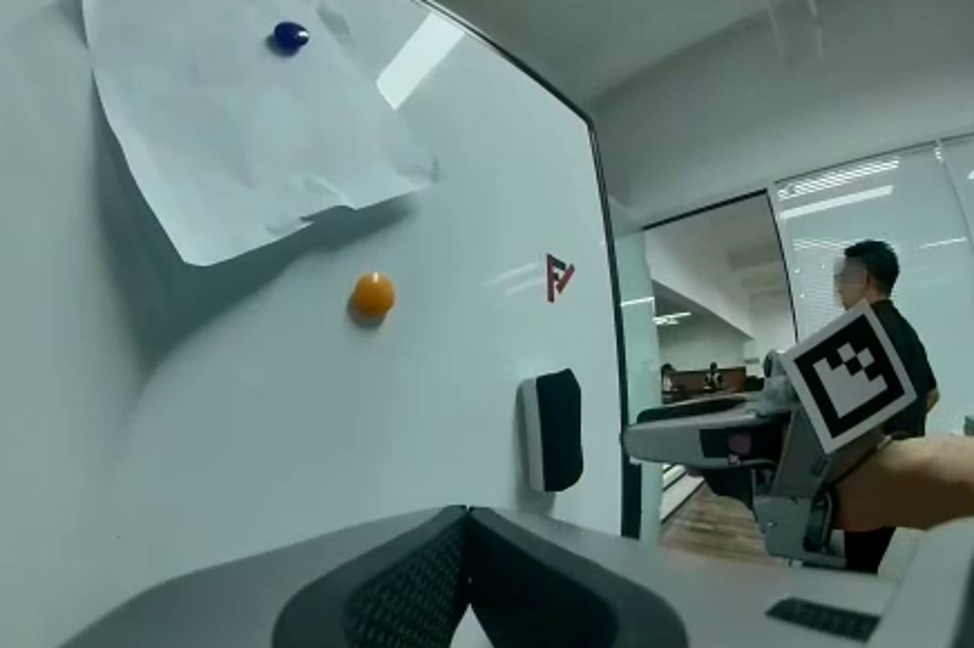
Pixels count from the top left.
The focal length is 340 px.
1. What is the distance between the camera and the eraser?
It's about 0.300 m away.
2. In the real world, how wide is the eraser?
It's about 0.056 m across.
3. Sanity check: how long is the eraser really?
I'd guess 0.113 m.
